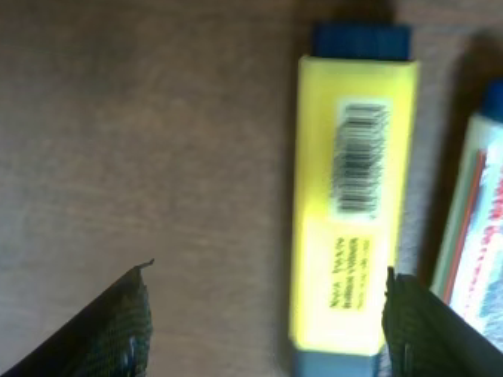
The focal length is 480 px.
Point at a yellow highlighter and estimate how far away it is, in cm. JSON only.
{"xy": [358, 69], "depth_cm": 10.4}
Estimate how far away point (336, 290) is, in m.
0.119
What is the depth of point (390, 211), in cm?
11.3
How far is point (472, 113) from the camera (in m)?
0.119
